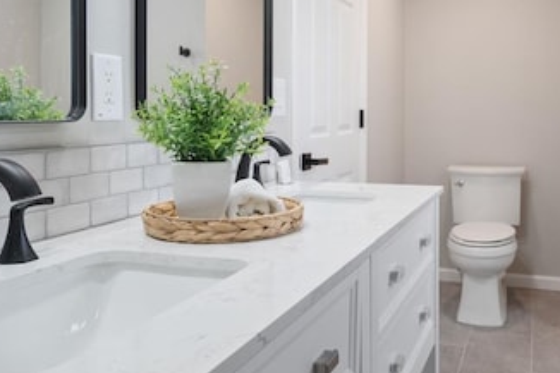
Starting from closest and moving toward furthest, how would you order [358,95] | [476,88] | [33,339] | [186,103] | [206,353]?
1. [206,353]
2. [33,339]
3. [186,103]
4. [358,95]
5. [476,88]

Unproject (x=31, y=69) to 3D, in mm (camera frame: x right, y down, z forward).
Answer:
(-443, -216, 1084)

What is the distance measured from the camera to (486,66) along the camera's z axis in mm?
3613

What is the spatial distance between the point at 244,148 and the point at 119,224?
0.32m

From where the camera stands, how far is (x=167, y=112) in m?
1.11

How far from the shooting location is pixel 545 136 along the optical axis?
3.51 metres

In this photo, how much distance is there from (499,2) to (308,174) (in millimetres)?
2204

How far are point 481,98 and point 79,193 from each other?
121 inches

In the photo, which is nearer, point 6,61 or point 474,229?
point 6,61

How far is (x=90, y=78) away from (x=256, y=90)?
0.70 meters

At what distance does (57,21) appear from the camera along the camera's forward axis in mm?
1125

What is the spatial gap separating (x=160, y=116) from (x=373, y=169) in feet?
7.10

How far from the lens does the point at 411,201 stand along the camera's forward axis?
1.51 metres

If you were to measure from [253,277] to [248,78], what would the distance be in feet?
3.44

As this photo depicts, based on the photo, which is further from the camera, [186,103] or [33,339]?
[186,103]

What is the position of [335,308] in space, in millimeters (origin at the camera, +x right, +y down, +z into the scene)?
(93, 192, 935)

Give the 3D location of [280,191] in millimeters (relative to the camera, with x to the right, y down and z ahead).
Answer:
(9, 11, 1800)

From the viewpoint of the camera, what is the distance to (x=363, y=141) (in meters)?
2.87

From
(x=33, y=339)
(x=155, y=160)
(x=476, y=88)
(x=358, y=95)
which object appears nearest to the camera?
(x=33, y=339)

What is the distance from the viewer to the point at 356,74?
2.76 meters

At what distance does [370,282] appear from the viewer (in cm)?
109

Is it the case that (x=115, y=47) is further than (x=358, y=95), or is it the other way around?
(x=358, y=95)

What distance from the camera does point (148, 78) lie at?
53.7 inches
